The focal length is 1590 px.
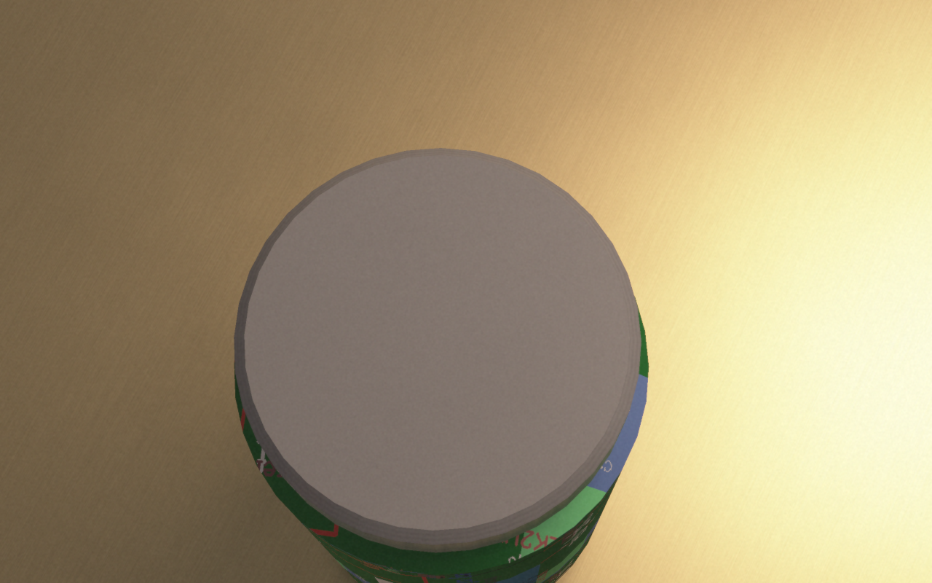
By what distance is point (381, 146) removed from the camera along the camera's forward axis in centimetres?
40.8

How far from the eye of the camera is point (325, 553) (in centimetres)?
38.1

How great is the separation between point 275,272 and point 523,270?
1.59 inches

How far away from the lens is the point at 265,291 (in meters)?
0.258

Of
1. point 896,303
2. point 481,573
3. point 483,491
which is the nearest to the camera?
point 483,491

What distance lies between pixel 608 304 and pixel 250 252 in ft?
0.541

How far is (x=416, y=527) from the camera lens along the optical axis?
247 millimetres

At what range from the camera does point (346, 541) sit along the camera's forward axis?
26.5 centimetres

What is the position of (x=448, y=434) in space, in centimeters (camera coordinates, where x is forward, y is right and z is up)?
(25.1, -0.3, -2.3)

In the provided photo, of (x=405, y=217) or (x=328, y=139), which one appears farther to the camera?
(x=328, y=139)

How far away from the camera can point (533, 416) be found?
252 millimetres

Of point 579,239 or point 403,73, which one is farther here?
point 403,73

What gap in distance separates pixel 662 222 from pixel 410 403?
0.164 m

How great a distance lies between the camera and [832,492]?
382 mm

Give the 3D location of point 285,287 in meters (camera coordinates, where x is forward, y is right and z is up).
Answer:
(0.258, -0.029, 0.001)

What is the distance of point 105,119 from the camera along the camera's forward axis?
1.351 feet

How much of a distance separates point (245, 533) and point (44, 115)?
0.122m

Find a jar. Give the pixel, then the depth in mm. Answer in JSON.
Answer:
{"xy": [441, 369], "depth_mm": 254}
